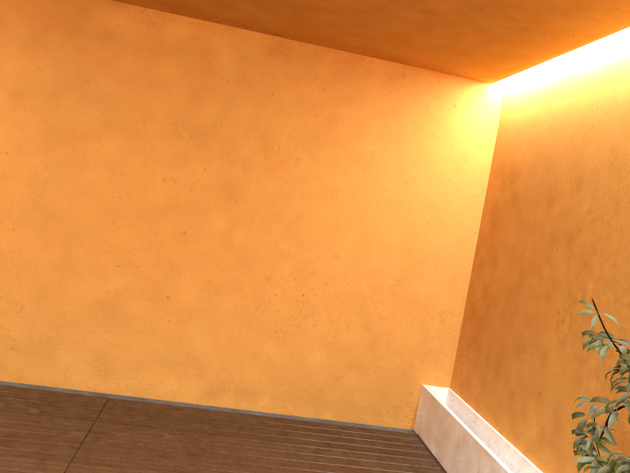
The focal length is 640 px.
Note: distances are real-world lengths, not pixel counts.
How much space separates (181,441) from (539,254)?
8.98ft

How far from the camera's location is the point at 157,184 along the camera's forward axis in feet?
16.4

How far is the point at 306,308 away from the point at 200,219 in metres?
1.12

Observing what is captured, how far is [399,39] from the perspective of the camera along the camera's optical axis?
4.50m

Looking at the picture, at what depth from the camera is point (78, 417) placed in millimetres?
4465

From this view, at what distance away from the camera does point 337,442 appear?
4795 mm

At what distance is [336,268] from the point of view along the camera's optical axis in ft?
17.2

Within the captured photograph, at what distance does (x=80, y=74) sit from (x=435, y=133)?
9.29 ft

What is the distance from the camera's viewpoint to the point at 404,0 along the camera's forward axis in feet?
12.0

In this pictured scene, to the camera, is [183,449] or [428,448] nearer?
[183,449]

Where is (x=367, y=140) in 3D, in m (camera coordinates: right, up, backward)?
(0.43, 0.79, -5.19)

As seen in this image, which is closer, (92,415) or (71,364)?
(92,415)

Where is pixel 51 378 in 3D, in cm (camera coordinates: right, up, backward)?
(-204, -110, -500)

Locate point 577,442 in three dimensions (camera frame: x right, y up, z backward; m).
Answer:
(1.14, -0.89, -2.72)

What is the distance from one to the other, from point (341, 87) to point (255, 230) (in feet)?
4.39

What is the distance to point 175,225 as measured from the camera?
504 centimetres

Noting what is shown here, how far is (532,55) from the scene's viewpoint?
4.28 m

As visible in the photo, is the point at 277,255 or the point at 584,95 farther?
the point at 277,255

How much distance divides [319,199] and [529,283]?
178 centimetres

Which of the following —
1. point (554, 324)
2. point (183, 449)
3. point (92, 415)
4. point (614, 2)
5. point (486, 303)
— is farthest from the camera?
point (486, 303)

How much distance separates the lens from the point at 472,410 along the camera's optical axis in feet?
16.0

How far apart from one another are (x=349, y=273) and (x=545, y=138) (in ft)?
6.09

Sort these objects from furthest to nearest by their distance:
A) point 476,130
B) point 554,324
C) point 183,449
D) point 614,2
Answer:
1. point 476,130
2. point 183,449
3. point 554,324
4. point 614,2
